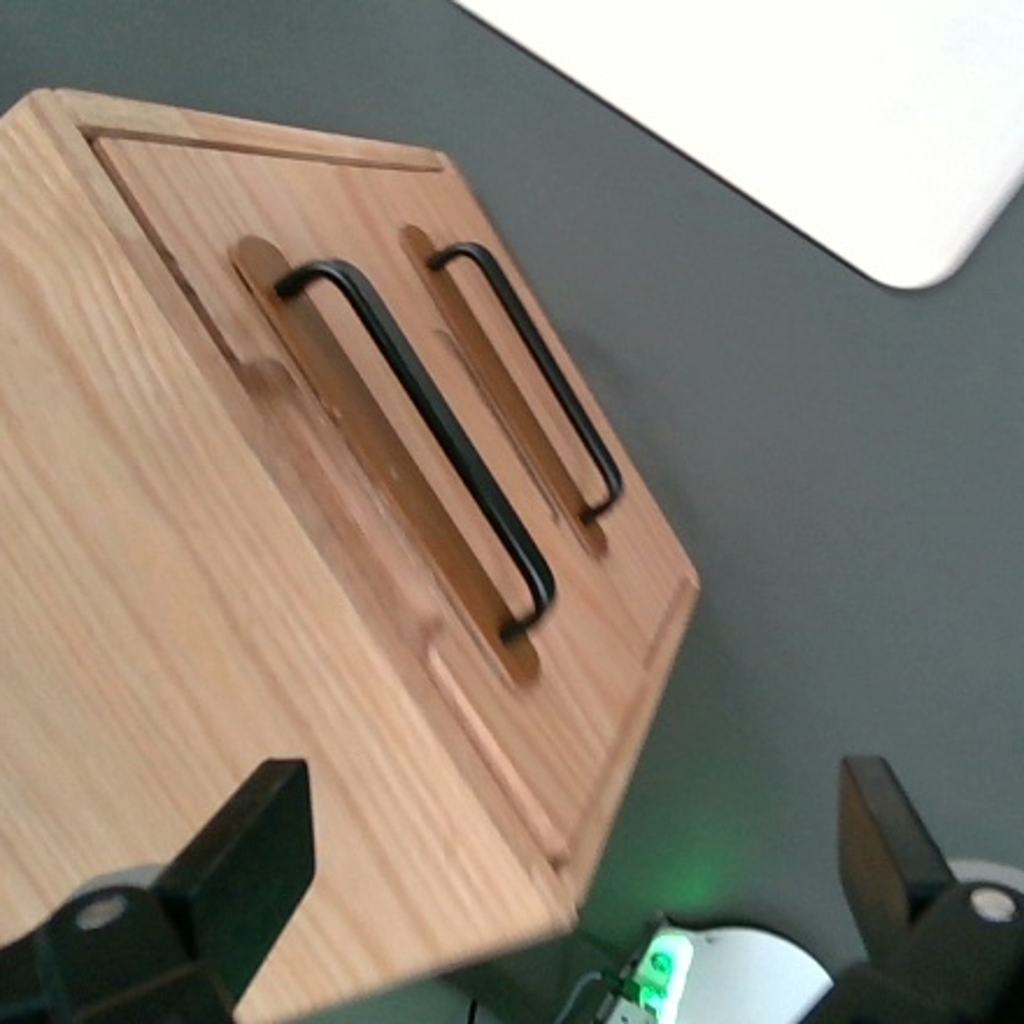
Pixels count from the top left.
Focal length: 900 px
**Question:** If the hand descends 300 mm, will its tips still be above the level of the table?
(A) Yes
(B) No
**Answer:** (A) Yes

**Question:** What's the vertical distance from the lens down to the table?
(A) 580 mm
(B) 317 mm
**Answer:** (A) 580 mm

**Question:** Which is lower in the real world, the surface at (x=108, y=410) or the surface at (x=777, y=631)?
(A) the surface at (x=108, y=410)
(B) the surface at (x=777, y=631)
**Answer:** (B) the surface at (x=777, y=631)

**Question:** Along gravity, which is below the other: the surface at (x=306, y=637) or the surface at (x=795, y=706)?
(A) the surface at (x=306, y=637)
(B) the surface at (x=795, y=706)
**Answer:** (B) the surface at (x=795, y=706)

